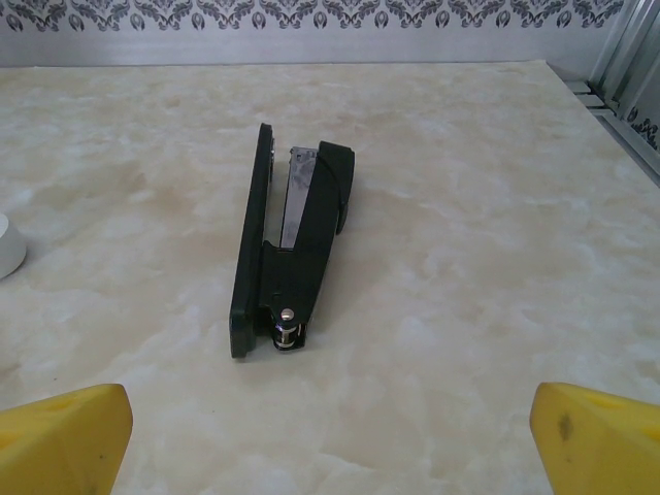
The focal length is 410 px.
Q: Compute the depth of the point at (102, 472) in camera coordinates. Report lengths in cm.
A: It's about 8.3 centimetres away.
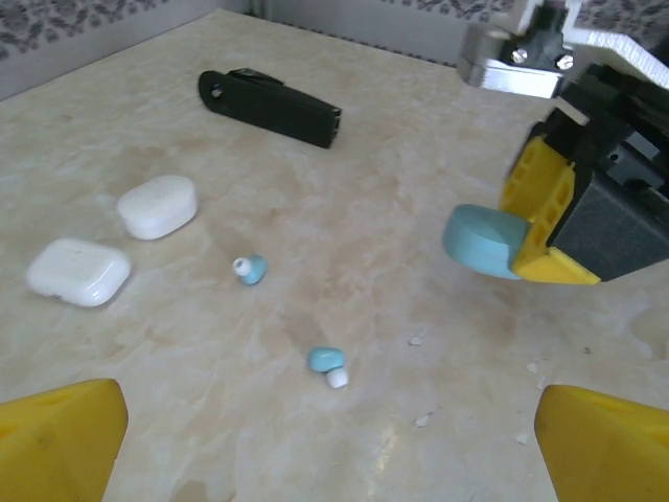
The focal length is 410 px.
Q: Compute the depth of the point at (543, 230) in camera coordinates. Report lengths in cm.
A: It's about 20.3 centimetres away.
